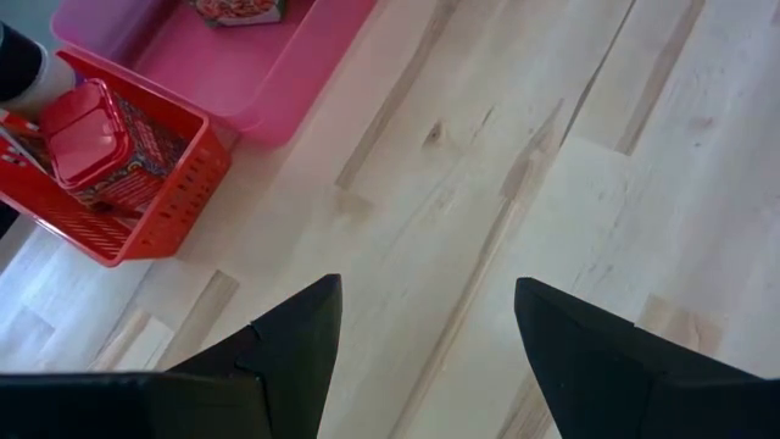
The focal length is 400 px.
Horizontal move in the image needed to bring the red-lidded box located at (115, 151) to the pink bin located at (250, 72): right.
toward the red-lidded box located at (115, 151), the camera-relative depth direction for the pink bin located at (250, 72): closer
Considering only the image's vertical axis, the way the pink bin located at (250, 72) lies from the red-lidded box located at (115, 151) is up.
